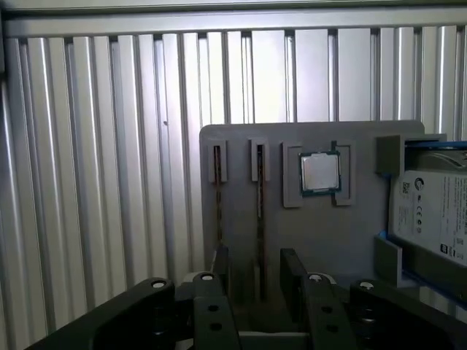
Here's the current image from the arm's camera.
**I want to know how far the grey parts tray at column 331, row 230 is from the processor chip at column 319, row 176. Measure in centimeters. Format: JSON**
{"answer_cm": 5.4}

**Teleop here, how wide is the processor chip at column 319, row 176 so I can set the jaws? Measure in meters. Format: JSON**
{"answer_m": 0.034}

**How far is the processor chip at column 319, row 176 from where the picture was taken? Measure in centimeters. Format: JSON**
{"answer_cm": 25.2}

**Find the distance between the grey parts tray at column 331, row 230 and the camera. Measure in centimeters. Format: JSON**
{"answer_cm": 26.7}

